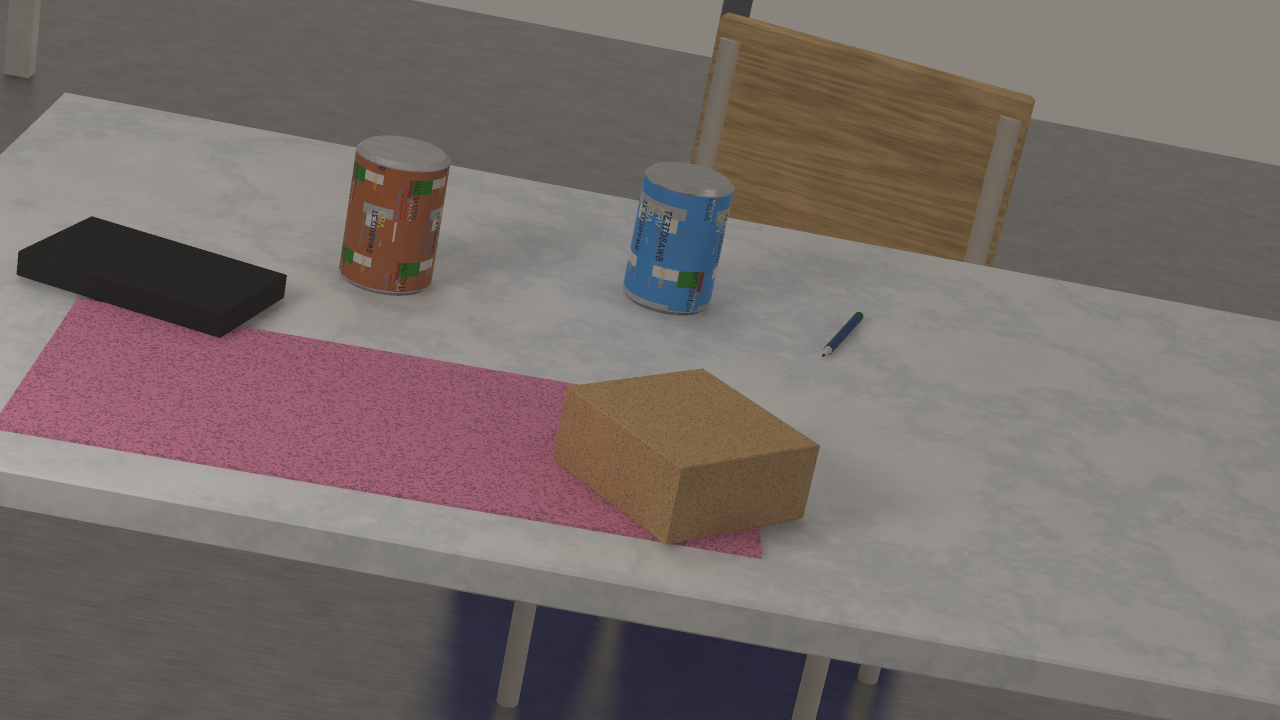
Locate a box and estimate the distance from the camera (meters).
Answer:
(152, 276), 1.656 meters

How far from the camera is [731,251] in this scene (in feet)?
6.620

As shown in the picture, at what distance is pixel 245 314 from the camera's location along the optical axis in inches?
65.15

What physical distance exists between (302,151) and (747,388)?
552 millimetres

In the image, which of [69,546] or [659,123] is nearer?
[69,546]

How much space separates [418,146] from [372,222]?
0.075 metres

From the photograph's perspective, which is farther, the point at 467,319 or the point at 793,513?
the point at 467,319

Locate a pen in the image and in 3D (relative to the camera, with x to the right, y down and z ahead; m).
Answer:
(842, 334), at (0.167, -0.021, 1.853)

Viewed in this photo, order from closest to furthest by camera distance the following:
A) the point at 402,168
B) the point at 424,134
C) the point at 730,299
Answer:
the point at 402,168
the point at 730,299
the point at 424,134

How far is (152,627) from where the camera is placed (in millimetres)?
2897

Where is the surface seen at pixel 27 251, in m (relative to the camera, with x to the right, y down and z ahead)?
(-0.451, -0.080, 1.656)

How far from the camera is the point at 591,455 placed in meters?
1.504

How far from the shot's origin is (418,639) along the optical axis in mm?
2993

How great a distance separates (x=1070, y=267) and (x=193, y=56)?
6.833ft

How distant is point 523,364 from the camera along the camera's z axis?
5.544ft

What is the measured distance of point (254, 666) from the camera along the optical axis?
285.6cm

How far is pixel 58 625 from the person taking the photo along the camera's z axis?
2.860 metres

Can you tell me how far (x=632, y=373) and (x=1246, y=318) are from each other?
0.703 meters

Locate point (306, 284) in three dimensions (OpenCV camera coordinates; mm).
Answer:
(-261, -59, 1757)
